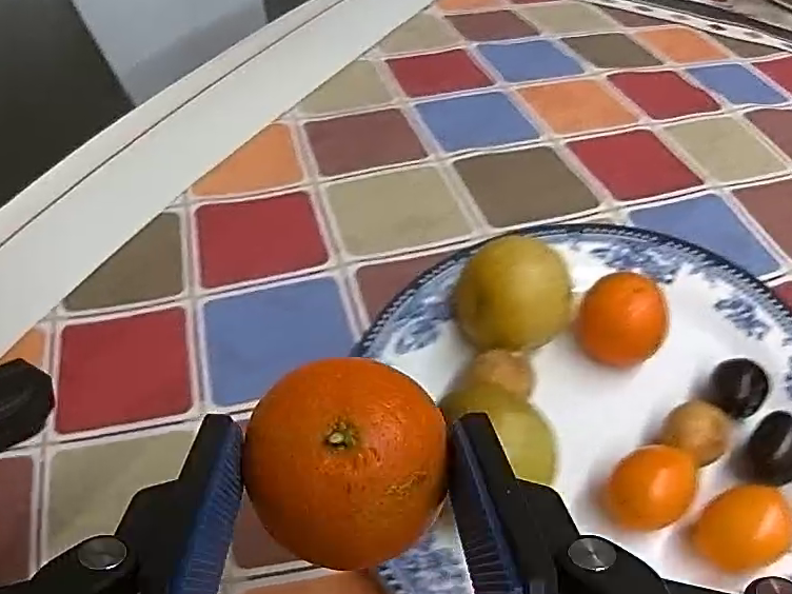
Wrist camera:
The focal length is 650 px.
1. is the orange seen at column 343, row 455 farther from the camera than the yellowish fruit seen at column 513, row 298 or closer? one word please
Closer.
2. Is the yellowish fruit seen at column 513, row 298 skinnier than 60 millimetres? (Y/N)
Y.
3. Would getting the fruit plate seen at column 600, row 413 to the orange seen at column 343, row 455 involve moving it closer to the camera or farther from the camera?
Closer.
4. To bring the orange seen at column 343, row 455 to the fruit plate seen at column 600, row 413, should the robot move it toward the left or the right side of the image?
Right.
5. Which horizontal direction does the orange seen at column 343, row 455 take toward the yellowish fruit seen at column 513, row 298 in this image, right or left?
Right.
